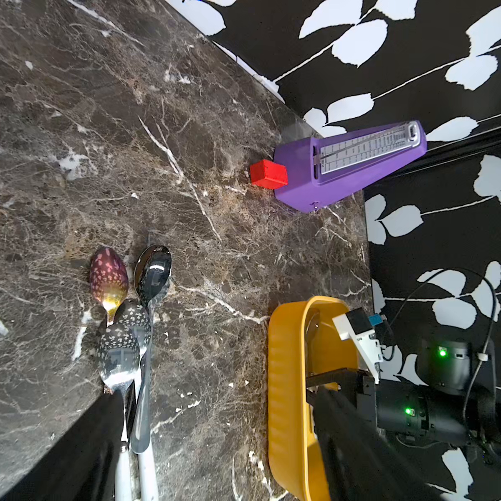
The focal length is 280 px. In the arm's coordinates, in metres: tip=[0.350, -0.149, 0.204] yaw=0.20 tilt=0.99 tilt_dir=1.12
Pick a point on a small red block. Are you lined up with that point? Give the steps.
Small red block: pixel (267, 173)
Going straight down, the gripper lands at: (58, 355)
Gap right in the image ≈ 0.245 m
Gap up in the image ≈ 0.225 m
Image right, in the arm's axes = (cos(yaw), sin(yaw)) = (cos(0.20), sin(0.20)) = (0.980, 0.199)
Image up, in the arm's axes = (-sin(yaw), cos(yaw)) = (-0.199, 0.980)
Move = gap right × image right + gap up × image up = 0.245 × (0.980, 0.199) + 0.225 × (-0.199, 0.980) = (0.195, 0.269) m
Target = tip + move = (0.350, -0.149) + (0.195, 0.269) = (0.545, 0.120) m
Length of the move = √(0.195² + 0.269²) = 0.332 m
Lined up (within 0.02 m)? 0.332 ≥ 0.02, so no
